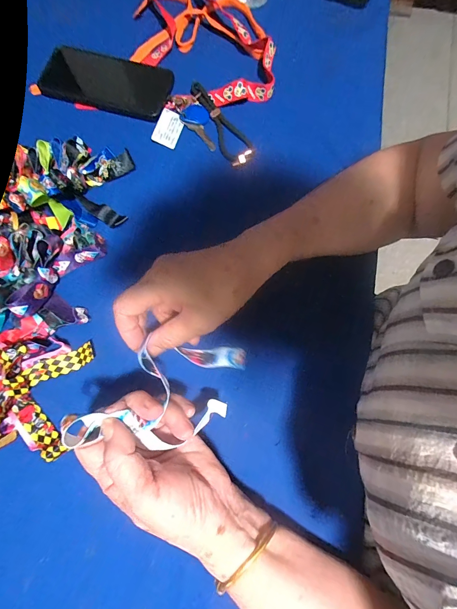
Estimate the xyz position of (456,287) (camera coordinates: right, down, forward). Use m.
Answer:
(0.137, -0.010, 0.185)

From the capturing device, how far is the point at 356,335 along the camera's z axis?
351mm

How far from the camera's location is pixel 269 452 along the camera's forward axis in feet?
1.02

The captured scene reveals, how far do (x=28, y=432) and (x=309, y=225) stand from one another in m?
0.33

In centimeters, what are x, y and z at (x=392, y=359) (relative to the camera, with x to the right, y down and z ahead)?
(11.1, 3.7, 20.8)

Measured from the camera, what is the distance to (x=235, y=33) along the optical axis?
1.384ft

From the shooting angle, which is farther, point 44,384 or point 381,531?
point 44,384

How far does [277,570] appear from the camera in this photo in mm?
232

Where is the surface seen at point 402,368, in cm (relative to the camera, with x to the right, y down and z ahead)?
(11.2, 4.1, 19.8)

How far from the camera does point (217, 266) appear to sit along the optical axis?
0.832 feet

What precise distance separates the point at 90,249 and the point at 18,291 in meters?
0.08

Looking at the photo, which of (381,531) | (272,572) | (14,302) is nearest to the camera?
(381,531)

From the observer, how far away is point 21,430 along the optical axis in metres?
0.30

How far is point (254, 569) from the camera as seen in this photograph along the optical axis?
0.23 metres

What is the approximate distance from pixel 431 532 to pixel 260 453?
175 mm

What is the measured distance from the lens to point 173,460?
0.26m

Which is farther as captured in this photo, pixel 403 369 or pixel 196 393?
pixel 196 393

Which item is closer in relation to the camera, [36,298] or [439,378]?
[439,378]

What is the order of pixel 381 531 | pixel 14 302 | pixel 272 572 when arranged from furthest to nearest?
pixel 14 302 > pixel 272 572 > pixel 381 531

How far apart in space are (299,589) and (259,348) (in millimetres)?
202

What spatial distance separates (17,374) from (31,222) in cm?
16.8

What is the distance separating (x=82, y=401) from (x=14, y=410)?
62 mm

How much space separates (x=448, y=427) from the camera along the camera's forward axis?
0.551 feet
